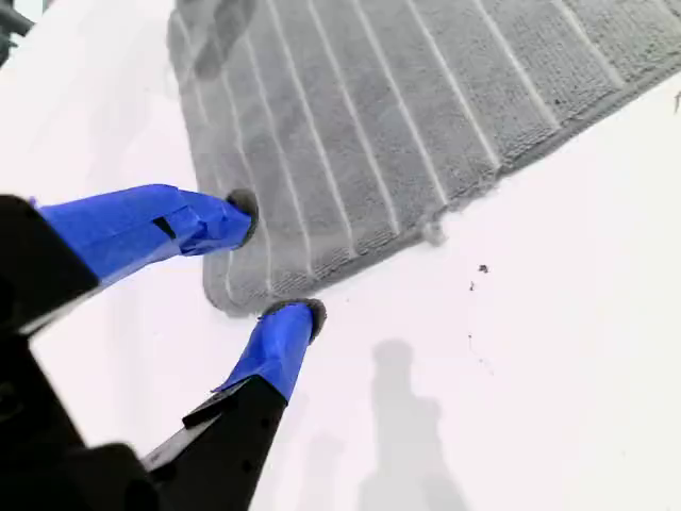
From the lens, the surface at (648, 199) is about 16.3 cm away.
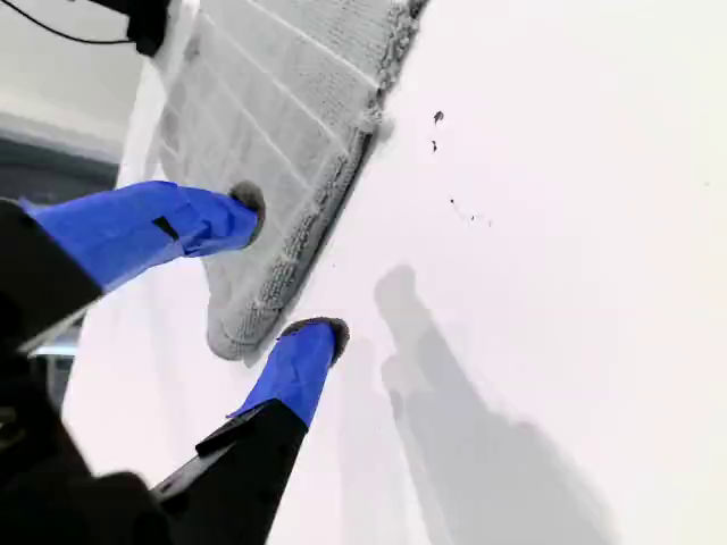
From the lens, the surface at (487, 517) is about 11.3 cm away.
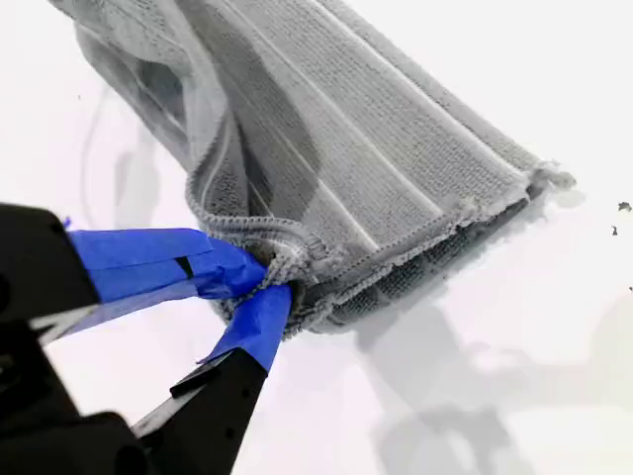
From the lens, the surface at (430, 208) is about 16.5 cm away.
